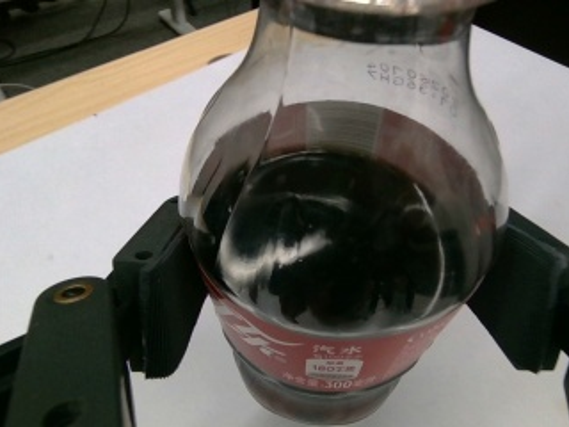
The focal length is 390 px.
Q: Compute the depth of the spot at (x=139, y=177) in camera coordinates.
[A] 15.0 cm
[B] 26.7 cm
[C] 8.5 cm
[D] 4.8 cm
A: B
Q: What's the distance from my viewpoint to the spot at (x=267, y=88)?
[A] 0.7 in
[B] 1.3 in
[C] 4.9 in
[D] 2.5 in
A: D
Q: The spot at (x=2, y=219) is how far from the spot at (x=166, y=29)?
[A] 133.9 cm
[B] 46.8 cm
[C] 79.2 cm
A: A
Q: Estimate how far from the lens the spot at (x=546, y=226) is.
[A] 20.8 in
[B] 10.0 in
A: B
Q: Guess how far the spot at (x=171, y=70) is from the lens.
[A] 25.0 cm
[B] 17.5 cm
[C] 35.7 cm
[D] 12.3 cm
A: C
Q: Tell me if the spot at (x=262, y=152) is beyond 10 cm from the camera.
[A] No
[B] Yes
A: A
